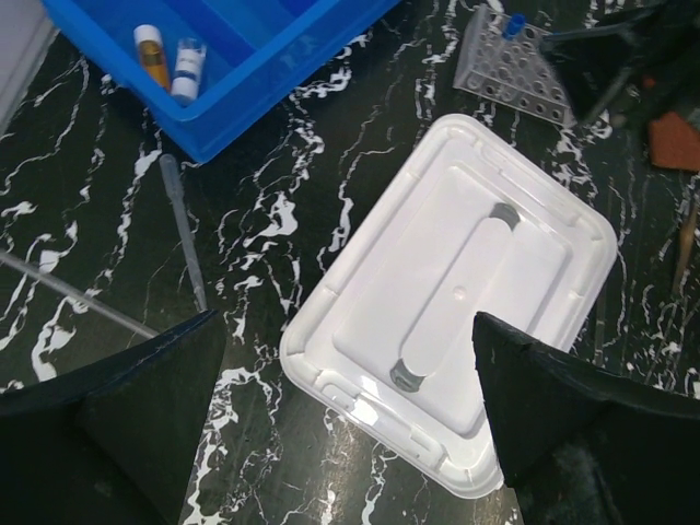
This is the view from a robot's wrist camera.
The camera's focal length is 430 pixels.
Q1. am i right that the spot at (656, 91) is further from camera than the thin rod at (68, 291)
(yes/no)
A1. no

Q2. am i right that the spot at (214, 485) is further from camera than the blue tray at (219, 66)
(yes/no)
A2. no

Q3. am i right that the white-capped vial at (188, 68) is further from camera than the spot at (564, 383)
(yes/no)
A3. yes

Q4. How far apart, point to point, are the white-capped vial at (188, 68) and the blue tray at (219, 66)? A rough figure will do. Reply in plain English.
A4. The Euclidean distance from the white-capped vial at (188, 68) to the blue tray at (219, 66) measures 32 mm.

